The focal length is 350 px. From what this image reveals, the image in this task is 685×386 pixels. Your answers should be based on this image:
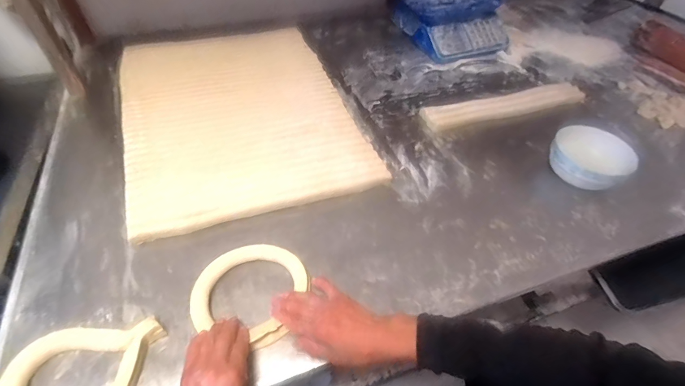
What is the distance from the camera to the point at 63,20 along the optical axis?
0.990 meters

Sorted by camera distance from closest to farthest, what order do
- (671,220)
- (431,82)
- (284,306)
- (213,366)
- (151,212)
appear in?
(213,366) → (284,306) → (151,212) → (671,220) → (431,82)

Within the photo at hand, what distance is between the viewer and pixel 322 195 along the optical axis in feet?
2.168

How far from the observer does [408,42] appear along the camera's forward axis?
109.1 centimetres

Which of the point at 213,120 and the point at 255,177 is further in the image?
the point at 213,120

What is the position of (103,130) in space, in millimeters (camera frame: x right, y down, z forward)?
(-564, -148, 825)

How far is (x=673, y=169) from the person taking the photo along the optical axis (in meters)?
0.806

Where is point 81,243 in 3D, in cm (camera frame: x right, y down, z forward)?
(-43.7, 8.4, 58.5)

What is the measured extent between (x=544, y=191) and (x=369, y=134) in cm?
38.9

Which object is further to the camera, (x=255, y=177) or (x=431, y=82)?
(x=431, y=82)

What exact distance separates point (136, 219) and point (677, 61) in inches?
60.41

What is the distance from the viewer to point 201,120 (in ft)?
2.663

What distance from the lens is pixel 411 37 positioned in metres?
1.070

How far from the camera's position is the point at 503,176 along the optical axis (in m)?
0.743

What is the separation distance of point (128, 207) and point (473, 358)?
59.0cm

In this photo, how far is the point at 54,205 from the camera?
0.637m

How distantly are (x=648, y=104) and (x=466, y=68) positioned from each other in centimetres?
49.2

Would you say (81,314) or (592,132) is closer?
(81,314)

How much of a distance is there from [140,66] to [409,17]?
777 millimetres

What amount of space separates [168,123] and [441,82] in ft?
2.324

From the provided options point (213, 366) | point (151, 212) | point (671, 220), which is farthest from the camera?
point (671, 220)

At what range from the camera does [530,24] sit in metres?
1.247

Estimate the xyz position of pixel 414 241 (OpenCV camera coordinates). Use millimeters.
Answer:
(126, 85, 615)
